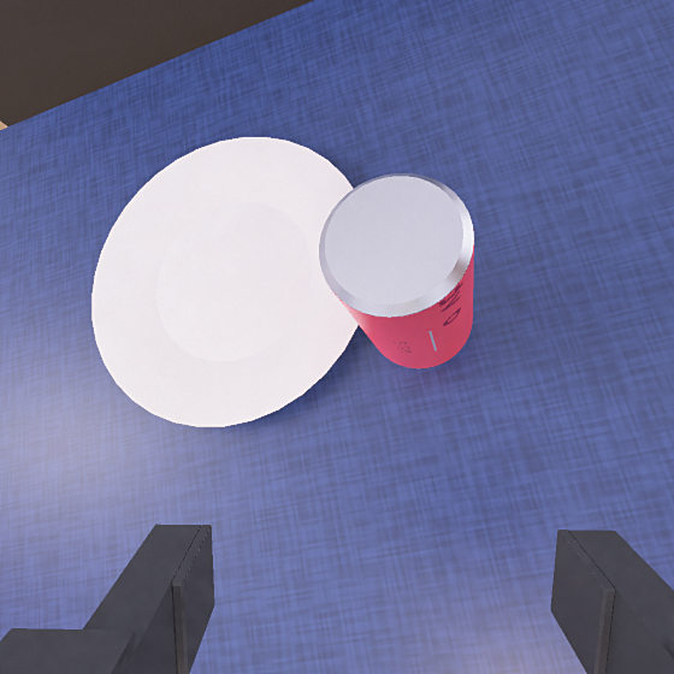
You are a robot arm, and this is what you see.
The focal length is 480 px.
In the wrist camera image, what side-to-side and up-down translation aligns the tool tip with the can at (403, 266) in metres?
right 0.015 m; up 0.070 m

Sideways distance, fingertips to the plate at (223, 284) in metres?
left 0.099 m

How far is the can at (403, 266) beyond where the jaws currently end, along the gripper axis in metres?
0.092 m

